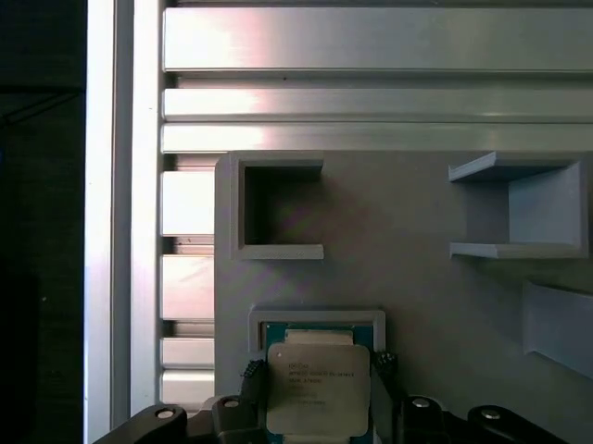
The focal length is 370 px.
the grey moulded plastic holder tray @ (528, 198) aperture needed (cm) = 4.6
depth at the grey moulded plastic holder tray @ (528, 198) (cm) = 15.2
